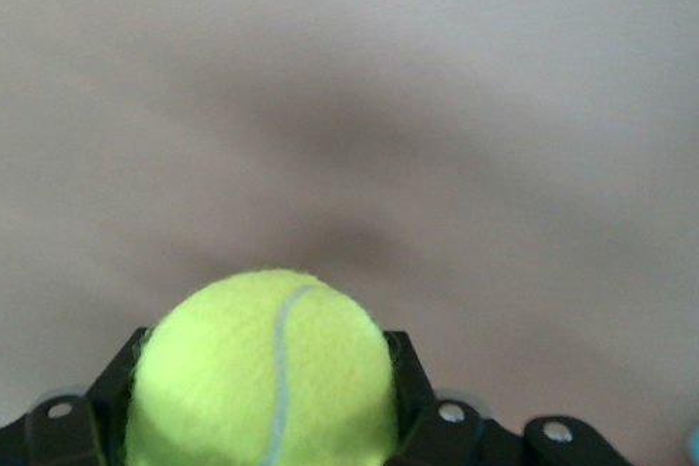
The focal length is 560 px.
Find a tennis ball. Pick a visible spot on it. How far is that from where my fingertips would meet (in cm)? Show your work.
Where the fingertips would meet: pixel (275, 356), depth ≈ 16.4 cm
Tennis ball: pixel (261, 396), depth ≈ 11.7 cm
Ahead = object depth − fingertip depth = 11.7 − 16.4 = -4.7 cm
Right of the fingertips ≈ 0.0 cm
Down from the fingertips ≈ -0.8 cm
Distance = √(ahead² + right² + down²) = √((-4.7)² + 0.0² + (-0.8)²) = 4.8 cm
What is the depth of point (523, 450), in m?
0.107
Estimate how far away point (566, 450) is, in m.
0.099
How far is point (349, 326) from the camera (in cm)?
13.5
